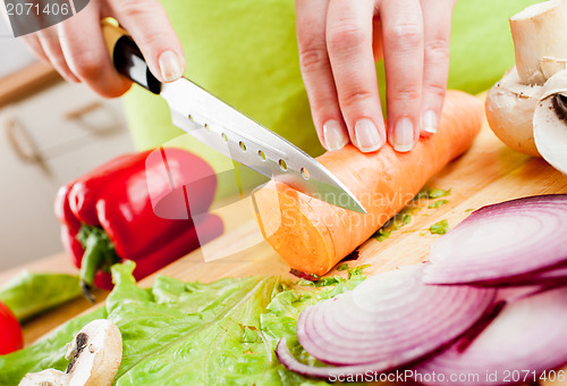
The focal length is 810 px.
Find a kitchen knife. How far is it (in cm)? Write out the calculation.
Pixel: (229, 127)
Endpoints: (102, 30), (365, 211)
Span in pixels = sqrt((365 - 102)^2 + (211 - 30)^2) = 319 px
Actual span: about 16.3 cm
Distance from the camera = focal length * actual span / span in pixels = 810 * 16.3 / 319 = 41.4 cm
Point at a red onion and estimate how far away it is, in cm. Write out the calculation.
Pixel: (388, 321)
Endpoints: (279, 349), (492, 299)
Span in pixels = sqrt((492 - 279)^2 + (349 - 299)^2) = 219 px
Actual span: about 8.9 cm
Distance from the camera = focal length * actual span / span in pixels = 810 * 8.9 / 219 = 32.9 cm
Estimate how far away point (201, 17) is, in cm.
55.6
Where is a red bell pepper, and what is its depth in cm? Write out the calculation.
Pixel: (137, 212)
Endpoints: (62, 242), (216, 183)
Span in pixels = sqrt((216 - 62)^2 + (242 - 183)^2) = 165 px
Actual span: about 11.3 cm
Distance from the camera = focal length * actual span / span in pixels = 810 * 11.3 / 165 = 55.5 cm
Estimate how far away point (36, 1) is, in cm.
45.1
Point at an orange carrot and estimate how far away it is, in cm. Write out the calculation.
Pixel: (369, 184)
Endpoints: (273, 248), (482, 114)
Span in pixels = sqrt((482 - 273)^2 + (248 - 114)^2) = 248 px
Actual span: about 12.8 cm
Distance from the camera = focal length * actual span / span in pixels = 810 * 12.8 / 248 = 41.8 cm
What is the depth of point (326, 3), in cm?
42.9
